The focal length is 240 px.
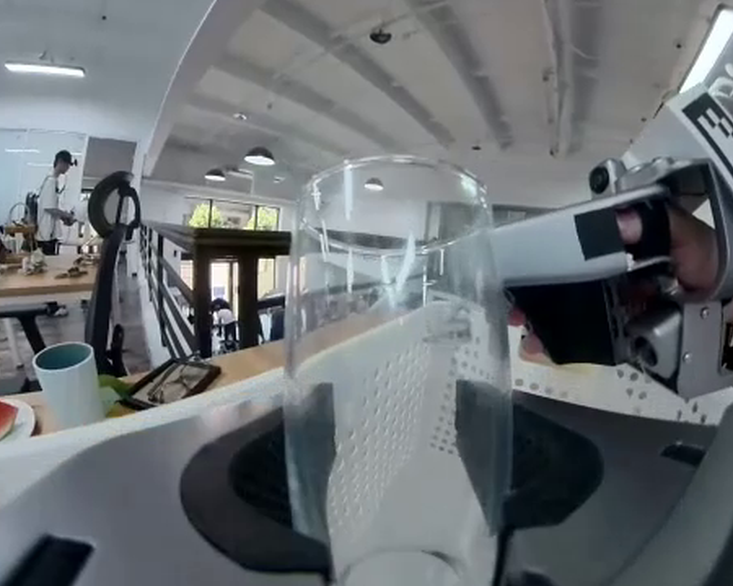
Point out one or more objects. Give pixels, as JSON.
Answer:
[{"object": "clear cup", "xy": [398, 280]}]

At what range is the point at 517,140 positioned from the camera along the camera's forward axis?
428.8cm

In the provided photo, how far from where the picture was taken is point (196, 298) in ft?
2.144

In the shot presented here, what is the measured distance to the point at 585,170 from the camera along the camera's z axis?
12.291ft

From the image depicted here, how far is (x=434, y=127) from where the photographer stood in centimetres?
459.3

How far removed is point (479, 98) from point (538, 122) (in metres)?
1.467

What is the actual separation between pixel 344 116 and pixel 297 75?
59.64 inches

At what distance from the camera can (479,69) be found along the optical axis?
2.417 meters

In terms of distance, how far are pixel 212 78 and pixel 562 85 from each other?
17.586 feet

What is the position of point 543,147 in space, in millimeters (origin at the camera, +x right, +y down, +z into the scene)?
(3974, -3281, 4166)

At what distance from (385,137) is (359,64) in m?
2.866

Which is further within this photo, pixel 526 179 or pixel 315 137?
pixel 315 137

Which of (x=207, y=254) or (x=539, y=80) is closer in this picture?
(x=207, y=254)

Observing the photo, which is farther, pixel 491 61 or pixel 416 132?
pixel 416 132

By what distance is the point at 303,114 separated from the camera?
171.01 inches

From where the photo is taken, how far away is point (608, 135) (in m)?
2.656

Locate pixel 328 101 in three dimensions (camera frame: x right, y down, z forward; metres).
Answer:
(-0.853, -3.799, 4.096)

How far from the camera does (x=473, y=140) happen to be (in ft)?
16.413
